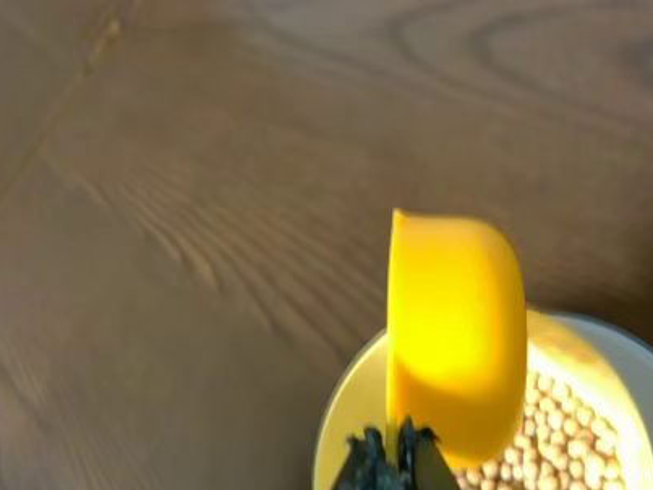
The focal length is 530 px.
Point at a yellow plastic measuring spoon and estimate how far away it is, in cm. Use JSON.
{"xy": [457, 330], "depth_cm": 10.3}
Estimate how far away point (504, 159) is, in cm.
31.6
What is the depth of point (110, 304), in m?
0.470
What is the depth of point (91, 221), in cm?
54.9
